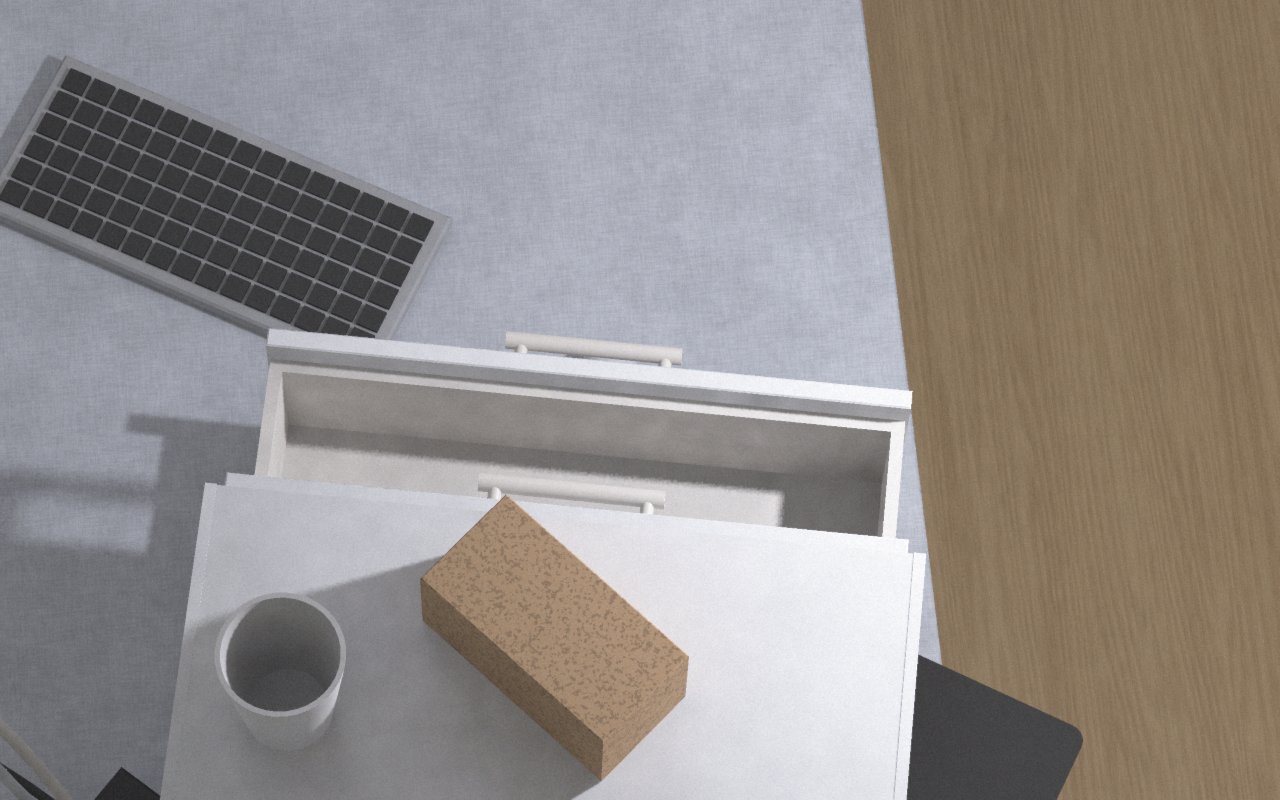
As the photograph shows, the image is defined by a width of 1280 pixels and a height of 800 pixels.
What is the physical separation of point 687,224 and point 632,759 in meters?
0.732

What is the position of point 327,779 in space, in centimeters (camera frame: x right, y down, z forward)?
(-17.5, 21.3, 269.4)

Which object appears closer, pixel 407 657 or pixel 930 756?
pixel 407 657

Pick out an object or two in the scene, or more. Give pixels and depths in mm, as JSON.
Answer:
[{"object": "box", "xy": [554, 637], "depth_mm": 2655}]

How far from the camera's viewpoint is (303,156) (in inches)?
132.15

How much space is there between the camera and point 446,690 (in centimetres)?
271.6

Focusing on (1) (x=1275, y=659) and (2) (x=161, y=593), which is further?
(1) (x=1275, y=659)

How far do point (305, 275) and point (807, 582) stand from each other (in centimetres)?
69.0

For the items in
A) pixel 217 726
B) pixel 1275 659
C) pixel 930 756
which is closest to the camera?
pixel 217 726

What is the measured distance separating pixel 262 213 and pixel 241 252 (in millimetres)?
33

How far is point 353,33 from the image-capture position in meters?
3.409

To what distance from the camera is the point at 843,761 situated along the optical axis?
8.873ft

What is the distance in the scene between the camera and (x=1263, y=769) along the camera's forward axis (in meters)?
4.138

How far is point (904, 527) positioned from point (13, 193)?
0.661 meters

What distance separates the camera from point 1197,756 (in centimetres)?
414.1

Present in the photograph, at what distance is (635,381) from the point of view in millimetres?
2929

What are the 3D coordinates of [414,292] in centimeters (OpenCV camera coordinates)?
(-15.6, -7.4, 332.2)

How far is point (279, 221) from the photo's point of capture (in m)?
3.333
